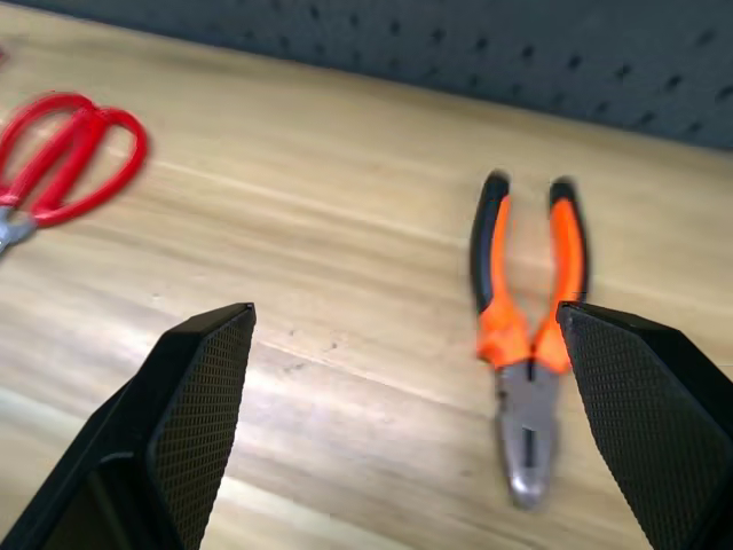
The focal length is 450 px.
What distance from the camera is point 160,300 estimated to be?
0.220 meters

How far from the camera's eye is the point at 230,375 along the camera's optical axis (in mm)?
87

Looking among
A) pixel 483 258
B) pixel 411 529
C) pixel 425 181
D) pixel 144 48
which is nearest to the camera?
pixel 411 529

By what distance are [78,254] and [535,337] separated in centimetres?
23.0

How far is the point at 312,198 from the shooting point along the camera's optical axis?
0.245m

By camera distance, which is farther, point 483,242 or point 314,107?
point 314,107

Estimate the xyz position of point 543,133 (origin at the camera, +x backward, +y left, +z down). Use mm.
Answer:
(-265, -105, -83)

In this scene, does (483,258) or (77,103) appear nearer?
(483,258)

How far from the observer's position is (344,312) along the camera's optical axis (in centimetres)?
21.5

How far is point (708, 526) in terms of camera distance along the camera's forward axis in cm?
6.0

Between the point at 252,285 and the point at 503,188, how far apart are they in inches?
5.25

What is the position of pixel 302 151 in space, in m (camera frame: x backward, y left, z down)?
(-0.261, 0.035, -0.071)

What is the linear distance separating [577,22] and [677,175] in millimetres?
104

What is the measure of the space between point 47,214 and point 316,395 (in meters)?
0.176

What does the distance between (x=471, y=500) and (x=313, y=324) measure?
0.327 ft

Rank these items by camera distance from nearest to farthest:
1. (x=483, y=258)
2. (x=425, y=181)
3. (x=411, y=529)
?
1. (x=411, y=529)
2. (x=483, y=258)
3. (x=425, y=181)

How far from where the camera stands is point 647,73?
22.9cm

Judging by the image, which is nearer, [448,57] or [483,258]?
[483,258]

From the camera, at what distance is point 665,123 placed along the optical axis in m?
0.251

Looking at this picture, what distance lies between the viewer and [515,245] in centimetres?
22.9

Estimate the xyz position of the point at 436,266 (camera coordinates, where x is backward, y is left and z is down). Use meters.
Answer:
(-0.225, -0.036, -0.004)

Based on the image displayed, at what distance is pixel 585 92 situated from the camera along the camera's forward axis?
0.247 meters

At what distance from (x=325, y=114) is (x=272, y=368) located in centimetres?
15.8
